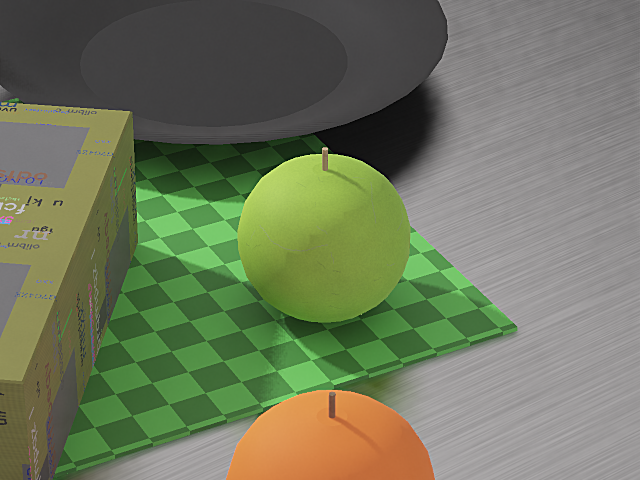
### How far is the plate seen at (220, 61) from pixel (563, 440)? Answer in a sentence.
Measured in 3D, the distance from the plate seen at (220, 61) to pixel (563, 440) is 345 millimeters.

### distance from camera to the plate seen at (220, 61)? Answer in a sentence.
The plate seen at (220, 61) is at a depth of 1161 millimeters.

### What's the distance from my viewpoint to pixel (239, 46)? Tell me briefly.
The depth at pixel (239, 46) is 1175 millimeters.

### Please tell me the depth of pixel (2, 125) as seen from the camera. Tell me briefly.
Pixel (2, 125) is at a depth of 972 millimeters.

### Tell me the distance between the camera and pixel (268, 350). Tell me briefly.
Pixel (268, 350) has a depth from the camera of 952 millimeters.

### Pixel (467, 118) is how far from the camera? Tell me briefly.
The z-distance from the camera to pixel (467, 118) is 1125 millimeters.

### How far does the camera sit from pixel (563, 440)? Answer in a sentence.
The distance from the camera to pixel (563, 440) comes out to 905 millimeters.

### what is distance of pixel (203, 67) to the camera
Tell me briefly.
Pixel (203, 67) appears at a camera distance of 1155 millimeters.

